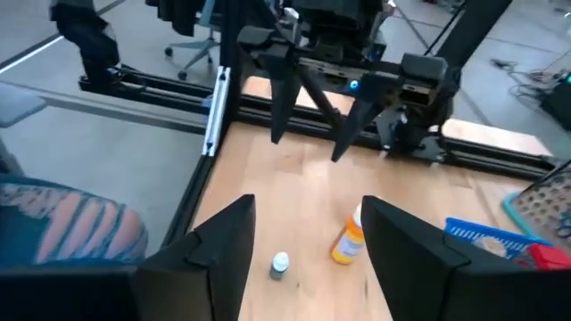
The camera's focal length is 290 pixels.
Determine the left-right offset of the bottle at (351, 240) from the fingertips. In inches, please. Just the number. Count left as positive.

-2.7

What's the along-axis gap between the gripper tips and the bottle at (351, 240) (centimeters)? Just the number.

19.5

